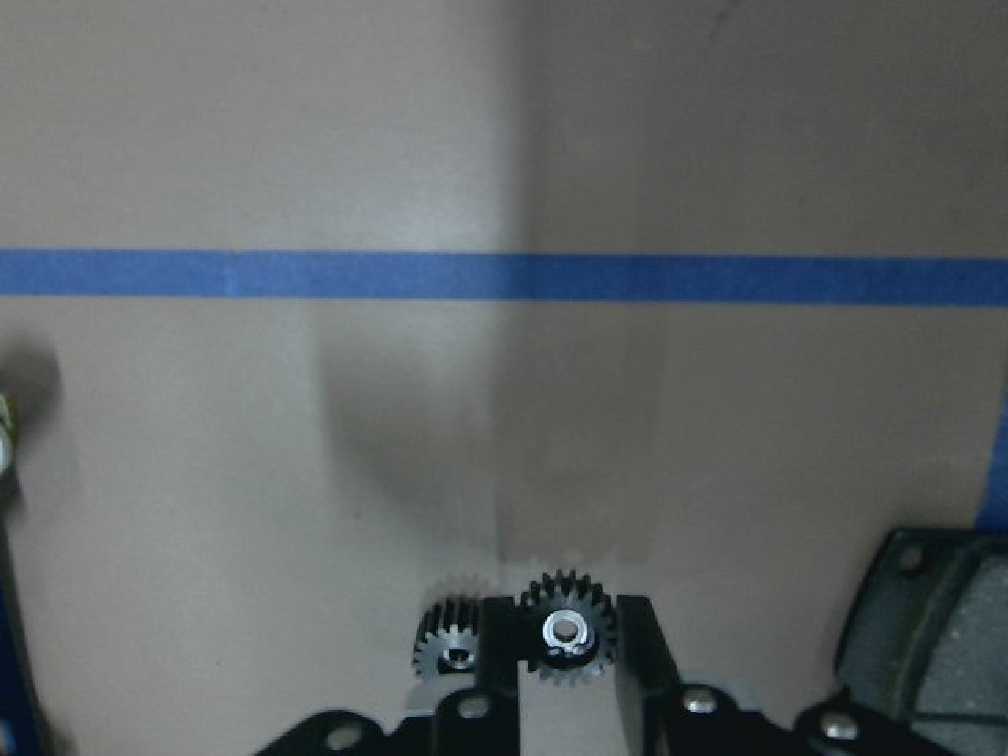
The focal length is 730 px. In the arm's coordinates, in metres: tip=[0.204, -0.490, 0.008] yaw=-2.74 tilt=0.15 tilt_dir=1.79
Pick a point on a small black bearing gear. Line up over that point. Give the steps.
Small black bearing gear: pixel (563, 626)
Where the gripper would land: (564, 642)
Offset right in the picture ≈ 0.000 m
Offset up in the picture ≈ 0.007 m
Picture right, in the arm's axes = (cos(yaw), sin(yaw)) = (cos(-2.74), sin(-2.74)) = (-0.920, -0.391)
Picture up, in the arm's axes = (-sin(yaw), cos(yaw)) = (0.391, -0.920)
Move = offset right · picture right + offset up · picture up = 0.000 · (-0.920, -0.391) + 0.007 · (0.391, -0.920) = (0.003, -0.006) m
New position = tip + move = (0.204, -0.490) + (0.003, -0.006) = (0.207, -0.496) m
Length of the move = √(0.003² + (-0.006)²) = 0.007 m
Lined up already (within 0.02 m)? 0.007 < 0.02, so yes
